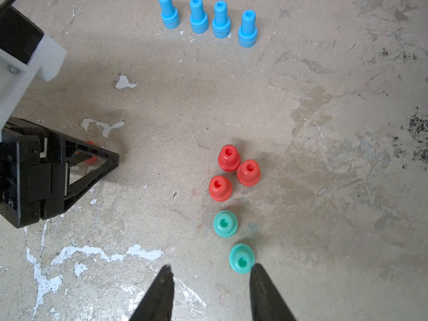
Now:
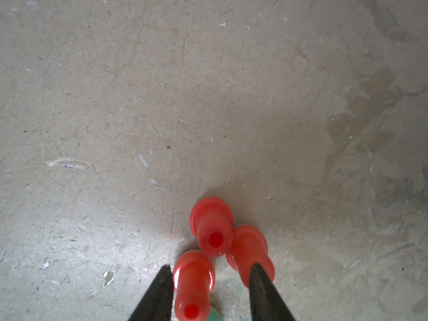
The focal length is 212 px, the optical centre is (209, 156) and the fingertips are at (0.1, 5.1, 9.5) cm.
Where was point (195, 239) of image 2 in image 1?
[221, 171]
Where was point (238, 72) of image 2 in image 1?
[240, 94]
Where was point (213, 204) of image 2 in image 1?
[230, 150]
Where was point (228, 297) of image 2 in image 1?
[241, 209]
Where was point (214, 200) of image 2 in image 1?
[230, 148]
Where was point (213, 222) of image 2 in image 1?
[230, 160]
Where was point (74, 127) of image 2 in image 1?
[165, 122]
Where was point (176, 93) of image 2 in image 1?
[211, 105]
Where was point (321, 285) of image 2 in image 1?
[301, 204]
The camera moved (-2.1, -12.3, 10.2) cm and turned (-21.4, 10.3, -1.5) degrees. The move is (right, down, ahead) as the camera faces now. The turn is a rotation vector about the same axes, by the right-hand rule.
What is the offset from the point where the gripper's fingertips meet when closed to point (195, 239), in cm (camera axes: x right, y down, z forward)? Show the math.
Match in image 1: (221, 171)
Lens distortion: small
With the camera's turn undone = (221, 171) rotated by (21.4, -10.3, 1.5) degrees = (183, 89)
Shift in y = 89 - 239 = -150 px
Pixels from centre = 89 - 156 = -67 px
Depth = (focal length * move down - pixels from centre * move ahead) / shift = (212 * (-12.3) - (-67) * 10.2) / (-150) = (-2607.6 - (-683.4)) / (-150) = -1924.2 / (-150) = 12.8 cm
Right of the camera ≈ -0.8 cm
Down from the camera ≈ 4.7 cm
Offset = (right, down, depth) - fingertips = (-0.8, 4.7, 12.8) - (0.1, 5.1, 9.5) = (-0.9, -0.4, 3.3) cm
Would closing now pinch that exact spot? no
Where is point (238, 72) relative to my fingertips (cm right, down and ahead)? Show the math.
Match in image 1: (240, 94)
Lens distortion: small
With the camera's turn undone = (240, 94) rotated by (21.4, -10.3, 1.5) degrees = (207, -6)
Shift in y = -6 - 72 = -78 px
Pixels from centre = -6 - 156 = -162 px
Depth = (focal length * move down - pixels from centre * move ahead) / shift = (212 * (-12.3) - (-162) * 10.2) / (-78) = (-2607.6 - (-1652.4)) / (-78) = -955.2 / (-78) = 12.2 cm
Right of the camera ≈ 1.6 cm
Down from the camera ≈ -4.6 cm
Offset = (right, down, depth) - fingertips = (1.6, -4.6, 12.2) - (0.1, 5.1, 9.5) = (1.5, -9.7, 2.7) cm
Would closing now pinch that exact spot? no
